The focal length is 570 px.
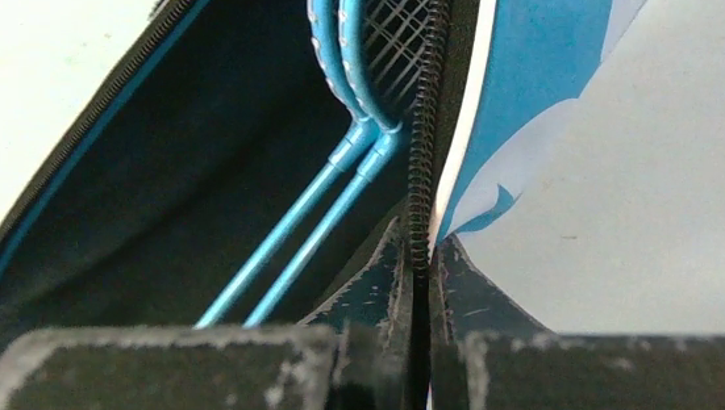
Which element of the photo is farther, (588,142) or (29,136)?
(588,142)

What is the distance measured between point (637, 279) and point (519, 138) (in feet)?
1.030

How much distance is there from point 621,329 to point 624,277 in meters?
0.036

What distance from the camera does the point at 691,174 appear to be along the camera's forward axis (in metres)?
0.385

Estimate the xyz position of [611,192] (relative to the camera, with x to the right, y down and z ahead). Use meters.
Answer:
(0.174, -0.008, 0.380)

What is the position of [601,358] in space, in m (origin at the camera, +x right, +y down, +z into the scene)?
(0.014, 0.009, 0.033)

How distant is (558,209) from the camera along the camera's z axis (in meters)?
0.377

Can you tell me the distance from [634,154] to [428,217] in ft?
1.061

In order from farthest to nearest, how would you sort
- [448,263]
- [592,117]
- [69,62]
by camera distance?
[592,117], [69,62], [448,263]

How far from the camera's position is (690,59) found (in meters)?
0.378

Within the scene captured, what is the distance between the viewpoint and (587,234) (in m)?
0.380

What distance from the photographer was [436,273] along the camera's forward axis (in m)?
0.103

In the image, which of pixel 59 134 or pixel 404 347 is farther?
pixel 59 134

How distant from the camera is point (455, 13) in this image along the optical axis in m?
0.108

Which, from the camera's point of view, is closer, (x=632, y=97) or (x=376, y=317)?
(x=376, y=317)

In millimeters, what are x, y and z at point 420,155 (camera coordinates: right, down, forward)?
(12, -10, 114)

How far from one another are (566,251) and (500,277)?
0.050m

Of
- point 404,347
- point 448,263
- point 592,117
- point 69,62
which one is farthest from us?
point 592,117

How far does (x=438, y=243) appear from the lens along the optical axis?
4.59 inches

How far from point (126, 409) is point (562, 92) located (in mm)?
117

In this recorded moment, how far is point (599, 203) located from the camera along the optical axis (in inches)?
14.93

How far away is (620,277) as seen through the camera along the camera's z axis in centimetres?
38.5

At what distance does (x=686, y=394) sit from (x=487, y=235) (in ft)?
1.143
